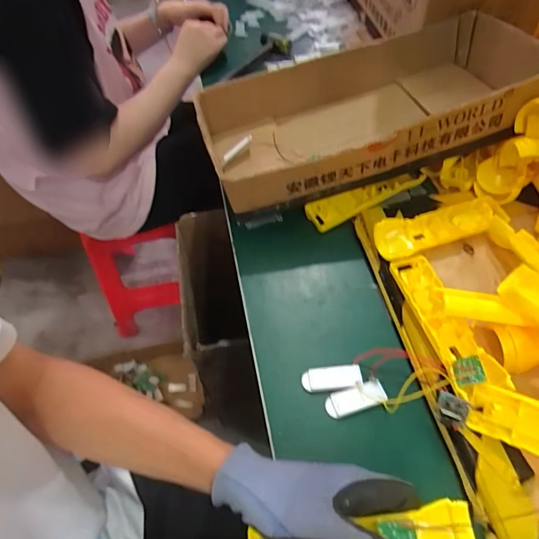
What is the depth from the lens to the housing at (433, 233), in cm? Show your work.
Edge pixels: (374, 243), (492, 217)
Real span across the line of sight ≈ 14.3 cm
Apparent span = √((492 − 374)² + (243 − 217)²) = 121 px
Focal length ≈ 400 px
Distance = focal length × real span / apparent span = 400 × 14.3 / 121 = 47.3 cm
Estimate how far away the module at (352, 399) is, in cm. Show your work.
Edge pixels: (325, 410), (384, 389)
Real span across the line of sight ≈ 6.0 cm
Apparent span = √((384 − 325)² + (410 − 389)²) = 63 px
Distance = focal length × real span / apparent span = 400 × 6.0 / 63 = 38.1 cm
